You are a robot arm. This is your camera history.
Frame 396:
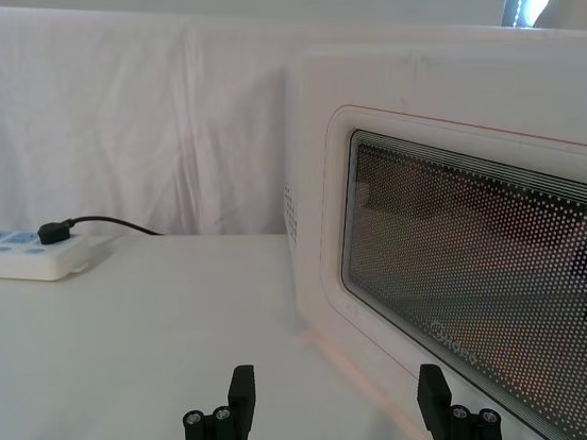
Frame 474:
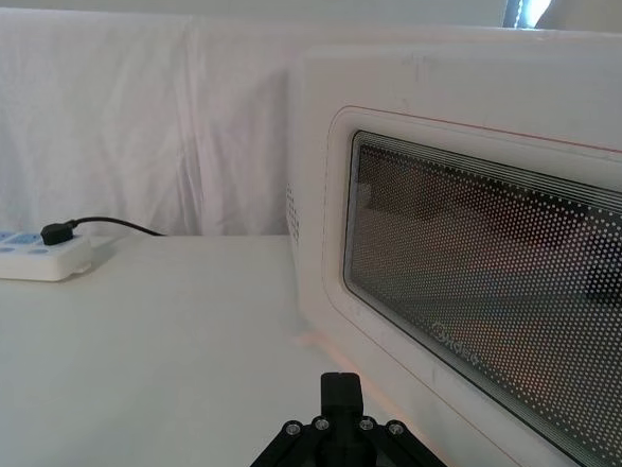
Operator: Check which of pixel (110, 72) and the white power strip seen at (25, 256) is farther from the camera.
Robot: Pixel (110, 72) is deeper.
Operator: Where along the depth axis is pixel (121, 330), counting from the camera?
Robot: Around 39.5 centimeters.
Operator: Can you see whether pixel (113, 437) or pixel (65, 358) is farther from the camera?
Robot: Pixel (65, 358) is the more distant one.
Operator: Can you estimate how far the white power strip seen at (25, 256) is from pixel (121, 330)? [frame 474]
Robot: The distance is about 17.4 centimeters.
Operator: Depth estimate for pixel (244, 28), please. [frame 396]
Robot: About 60.9 centimeters from the camera.
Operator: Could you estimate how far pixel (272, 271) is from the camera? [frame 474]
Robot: It's about 51.8 centimeters away.
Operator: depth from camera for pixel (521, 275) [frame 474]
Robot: It's 19.0 centimeters away.
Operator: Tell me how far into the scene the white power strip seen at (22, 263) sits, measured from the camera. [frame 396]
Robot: It's 48.3 centimeters away.
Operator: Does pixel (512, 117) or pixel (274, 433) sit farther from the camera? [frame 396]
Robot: Pixel (274, 433) is the farther one.
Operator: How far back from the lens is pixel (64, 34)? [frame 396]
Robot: About 60.0 centimeters from the camera.
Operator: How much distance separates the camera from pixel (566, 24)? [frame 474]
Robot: Pixel (566, 24) sits about 84.6 centimeters away.
